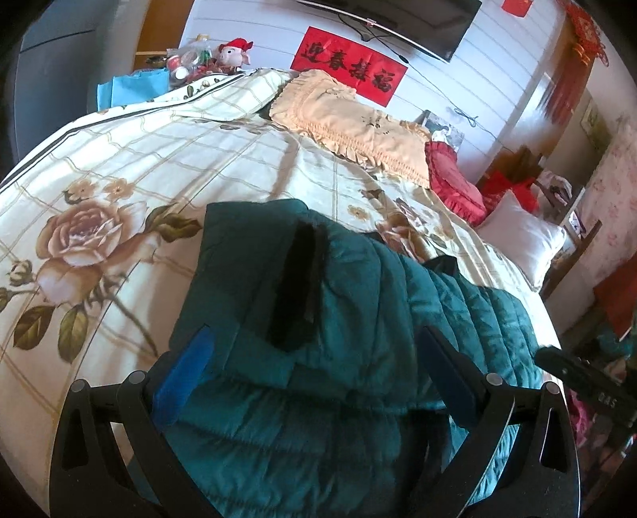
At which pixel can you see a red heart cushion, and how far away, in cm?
(453,179), 86.4 cm

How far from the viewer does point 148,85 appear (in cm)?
52.1

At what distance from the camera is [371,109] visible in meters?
0.88

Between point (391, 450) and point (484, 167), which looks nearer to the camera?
point (391, 450)

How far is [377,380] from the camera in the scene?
6.11 inches

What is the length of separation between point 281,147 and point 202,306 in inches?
18.41

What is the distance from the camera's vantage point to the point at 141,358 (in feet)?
0.50

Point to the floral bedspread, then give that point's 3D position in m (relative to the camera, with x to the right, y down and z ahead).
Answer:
[120, 179], at (-0.297, -0.123, 0.271)

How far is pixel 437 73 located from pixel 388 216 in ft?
3.12

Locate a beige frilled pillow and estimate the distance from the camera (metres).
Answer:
[350, 120], 0.797 metres

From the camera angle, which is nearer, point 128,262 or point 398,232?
point 128,262

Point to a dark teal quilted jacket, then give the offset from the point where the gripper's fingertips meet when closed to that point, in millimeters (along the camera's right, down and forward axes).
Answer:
(358,286), offset (34, -15, 56)

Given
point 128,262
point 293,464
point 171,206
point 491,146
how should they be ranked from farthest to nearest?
point 491,146
point 171,206
point 128,262
point 293,464

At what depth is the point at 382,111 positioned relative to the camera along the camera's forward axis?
3.236ft

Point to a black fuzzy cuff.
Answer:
(299,286)

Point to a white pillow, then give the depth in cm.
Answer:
(521,239), 71.7 cm

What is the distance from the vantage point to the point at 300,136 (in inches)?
29.09

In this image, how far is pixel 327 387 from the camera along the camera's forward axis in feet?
0.55

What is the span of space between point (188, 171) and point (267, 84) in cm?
64.7

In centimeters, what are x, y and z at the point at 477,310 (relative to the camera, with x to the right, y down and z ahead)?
(19.1, 5.8, 23.7)

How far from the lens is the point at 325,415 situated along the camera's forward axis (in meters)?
0.15

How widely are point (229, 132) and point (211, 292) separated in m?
0.47

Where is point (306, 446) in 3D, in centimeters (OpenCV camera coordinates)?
(-0.6, 12.9, 13.4)
